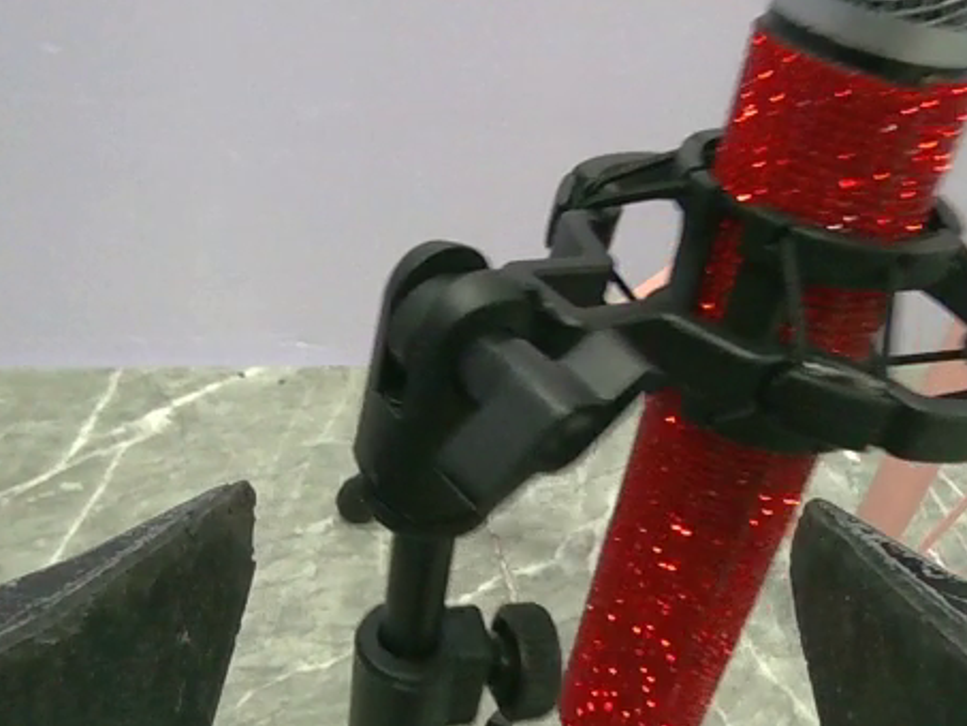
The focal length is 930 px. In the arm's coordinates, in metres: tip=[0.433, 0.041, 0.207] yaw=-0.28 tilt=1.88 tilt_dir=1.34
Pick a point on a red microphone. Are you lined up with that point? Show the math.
Red microphone: at (897, 3)
Where the gripper would land if lowered straight down: (521, 513)
Gap right in the image ≈ 0.042 m
Gap up in the image ≈ 0.027 m
Image right, in the arm's axes = (cos(yaw), sin(yaw)) = (cos(-0.28), sin(-0.28)) = (0.961, -0.276)
Image up, in the arm's axes = (-sin(yaw), cos(yaw)) = (0.276, 0.961)
Move = gap right · image right + gap up · image up = 0.042 · (0.961, -0.276) + 0.027 · (0.276, 0.961) = (0.048, 0.014) m
New position = tip + move = (0.433, 0.041) + (0.048, 0.014) = (0.481, 0.055) m
Distance to move = √(0.048² + 0.014²) = 0.050 m
Lined up (within 0.02 m)? 0.050 ≥ 0.02, so no
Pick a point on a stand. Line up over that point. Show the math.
Stand: at (513, 361)
Where the gripper would land if lowered straight down: (521, 513)
Gap right in the image ≈ -0.005 m
Gap up in the image ≈ -0.018 m (measured parallel to the ground, though from here the point appears above the landing spot)
Image right, in the arm's axes = (cos(yaw), sin(yaw)) = (cos(-0.28), sin(-0.28)) = (0.961, -0.276)
Image up, in the arm's axes = (-sin(yaw), cos(yaw)) = (0.276, 0.961)
Move = gap right · image right + gap up · image up = -0.005 · (0.961, -0.276) + (-0.018) · (0.276, 0.961) = (-0.010, -0.016) m
New position = tip + move = (0.433, 0.041) + (-0.010, -0.016) = (0.423, 0.025) m
Distance to move = √((-0.010)² + (-0.016)²) = 0.019 m
Lined up before the move (within 0.02 m)? 0.019 < 0.02, so yes
